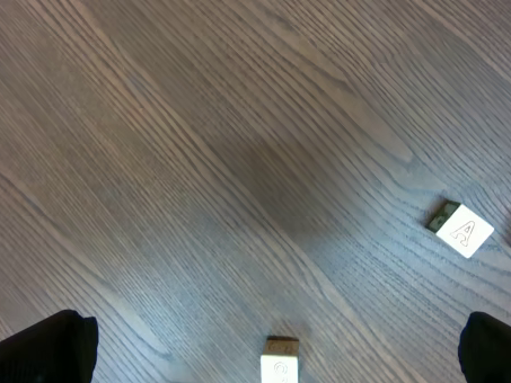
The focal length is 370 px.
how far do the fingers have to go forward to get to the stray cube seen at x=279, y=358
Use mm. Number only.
143

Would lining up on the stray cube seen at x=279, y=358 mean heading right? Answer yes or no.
yes

